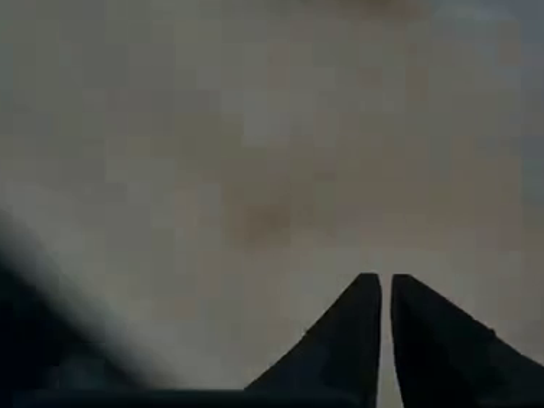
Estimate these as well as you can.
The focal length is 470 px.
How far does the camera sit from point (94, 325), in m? Approx. 0.253 meters
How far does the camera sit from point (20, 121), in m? Approx. 0.246 meters
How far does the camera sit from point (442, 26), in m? Approx. 0.216 meters
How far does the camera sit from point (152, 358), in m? Approx. 0.252 meters
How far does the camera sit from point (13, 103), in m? Approx. 0.245 meters
